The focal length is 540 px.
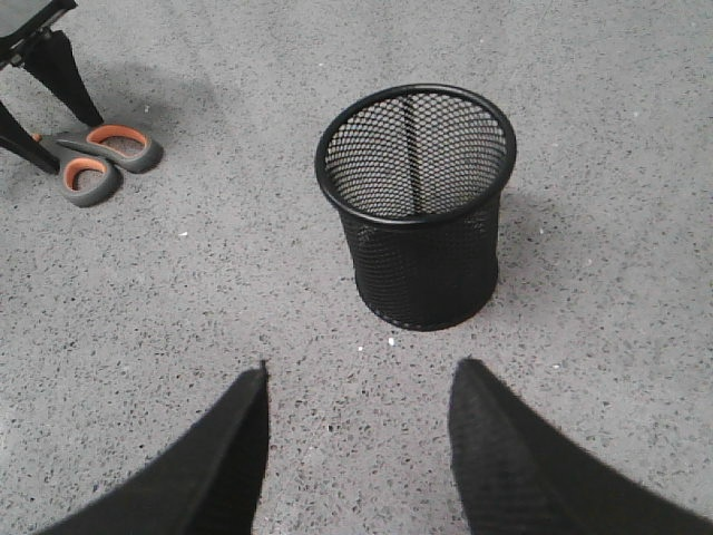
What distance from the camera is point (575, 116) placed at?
375mm

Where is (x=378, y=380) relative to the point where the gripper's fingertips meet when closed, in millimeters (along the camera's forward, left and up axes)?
(167, -8, -33)

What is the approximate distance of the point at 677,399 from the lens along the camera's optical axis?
9.98 inches

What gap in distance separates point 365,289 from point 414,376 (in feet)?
0.174

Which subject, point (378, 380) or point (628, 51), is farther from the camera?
point (628, 51)

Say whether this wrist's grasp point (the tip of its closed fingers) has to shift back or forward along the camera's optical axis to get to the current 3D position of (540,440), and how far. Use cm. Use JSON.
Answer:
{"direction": "back", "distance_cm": 3.7}

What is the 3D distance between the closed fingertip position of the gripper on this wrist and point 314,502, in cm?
16.0

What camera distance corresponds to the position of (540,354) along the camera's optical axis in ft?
0.910

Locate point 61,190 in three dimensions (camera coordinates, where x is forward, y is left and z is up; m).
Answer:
(0.403, 0.219, 0.048)

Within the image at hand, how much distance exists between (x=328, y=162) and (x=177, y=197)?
0.180 metres

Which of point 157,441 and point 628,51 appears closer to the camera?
point 157,441

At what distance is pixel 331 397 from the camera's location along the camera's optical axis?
0.927 ft

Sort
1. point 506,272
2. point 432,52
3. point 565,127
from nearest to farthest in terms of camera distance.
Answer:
point 506,272, point 565,127, point 432,52

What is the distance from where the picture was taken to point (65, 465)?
0.285 m

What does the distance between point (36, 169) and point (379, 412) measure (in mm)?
346

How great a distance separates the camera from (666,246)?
0.992ft

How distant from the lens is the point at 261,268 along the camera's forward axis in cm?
34.1

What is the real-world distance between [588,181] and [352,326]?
172 millimetres

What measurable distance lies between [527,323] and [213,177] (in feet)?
0.800

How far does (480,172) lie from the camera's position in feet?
0.913

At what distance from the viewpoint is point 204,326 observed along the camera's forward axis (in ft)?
1.058

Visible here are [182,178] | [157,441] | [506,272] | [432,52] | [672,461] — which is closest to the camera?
[672,461]

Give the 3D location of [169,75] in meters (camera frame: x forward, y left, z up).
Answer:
(0.489, 0.170, 0.161)

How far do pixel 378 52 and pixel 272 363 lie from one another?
285 millimetres

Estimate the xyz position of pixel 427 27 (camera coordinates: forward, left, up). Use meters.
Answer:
(0.468, -0.057, 0.195)

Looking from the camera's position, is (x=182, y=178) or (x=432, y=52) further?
(x=432, y=52)

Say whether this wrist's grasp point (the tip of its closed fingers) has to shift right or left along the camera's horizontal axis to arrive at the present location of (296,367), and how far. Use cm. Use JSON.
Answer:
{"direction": "left", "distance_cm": 3.5}
